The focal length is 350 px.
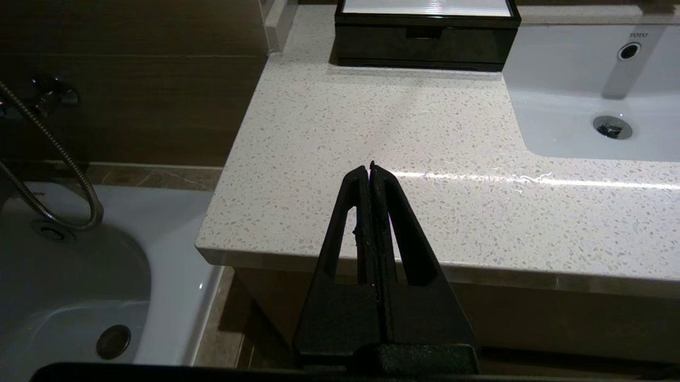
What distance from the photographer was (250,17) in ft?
1.46

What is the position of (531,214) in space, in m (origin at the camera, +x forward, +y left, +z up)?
(0.310, -0.171, -0.018)

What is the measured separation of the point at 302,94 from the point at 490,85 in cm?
23.3

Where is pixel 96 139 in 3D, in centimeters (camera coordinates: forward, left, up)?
(67.6, 48.7, 10.9)

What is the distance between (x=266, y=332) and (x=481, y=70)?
0.51 metres

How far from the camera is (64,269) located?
0.81 m

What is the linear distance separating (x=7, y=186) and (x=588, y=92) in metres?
1.11

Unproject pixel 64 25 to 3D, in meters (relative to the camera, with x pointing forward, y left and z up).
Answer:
(0.482, 0.392, 0.239)

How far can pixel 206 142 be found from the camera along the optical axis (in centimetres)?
65.1

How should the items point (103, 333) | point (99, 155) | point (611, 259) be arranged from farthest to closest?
point (103, 333), point (99, 155), point (611, 259)

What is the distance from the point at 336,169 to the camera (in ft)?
1.16

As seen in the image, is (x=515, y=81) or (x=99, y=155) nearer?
(x=515, y=81)

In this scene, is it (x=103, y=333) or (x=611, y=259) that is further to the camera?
(x=103, y=333)

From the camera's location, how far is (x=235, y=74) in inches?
20.45

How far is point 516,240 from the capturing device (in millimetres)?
295

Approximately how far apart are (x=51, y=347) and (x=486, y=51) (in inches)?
45.89

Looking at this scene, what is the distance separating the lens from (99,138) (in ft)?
2.21

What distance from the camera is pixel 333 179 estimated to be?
34.6cm

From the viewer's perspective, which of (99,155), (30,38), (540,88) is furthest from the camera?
(99,155)

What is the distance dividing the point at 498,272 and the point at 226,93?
47.2cm

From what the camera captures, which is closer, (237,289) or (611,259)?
(611,259)

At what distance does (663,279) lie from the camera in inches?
10.59

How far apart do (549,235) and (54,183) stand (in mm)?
848
